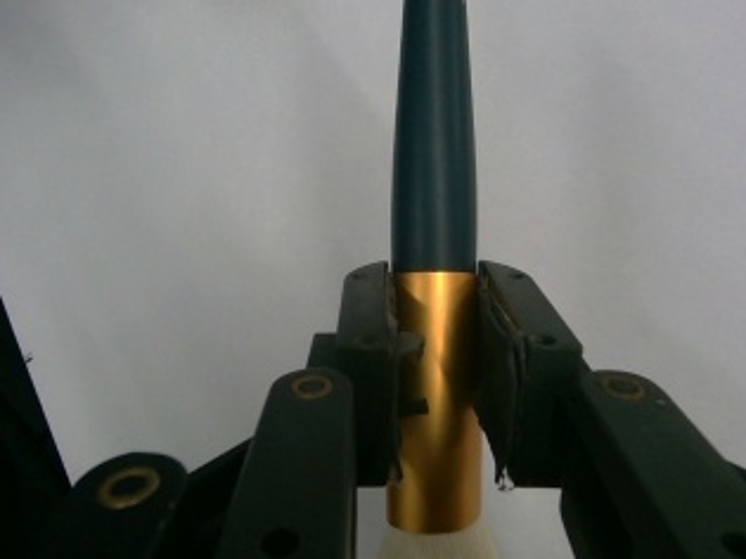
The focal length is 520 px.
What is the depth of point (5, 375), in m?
0.217
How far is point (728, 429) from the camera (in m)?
0.158
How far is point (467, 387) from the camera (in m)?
0.093
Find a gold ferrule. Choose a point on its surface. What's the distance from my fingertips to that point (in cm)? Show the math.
Where the fingertips would meet: at (425, 313), depth ≈ 11.2 cm
Gold ferrule: at (432, 500), depth ≈ 9.0 cm
Ahead = object depth - fingertip depth = 9.0 - 11.2 = -2.2 cm
Right of the fingertips ≈ -0.1 cm
Down from the fingertips ≈ 3.2 cm
Distance = √(ahead² + right² + down²) = √((-2.2)² + (-0.1)² + 3.2²) = 3.9 cm
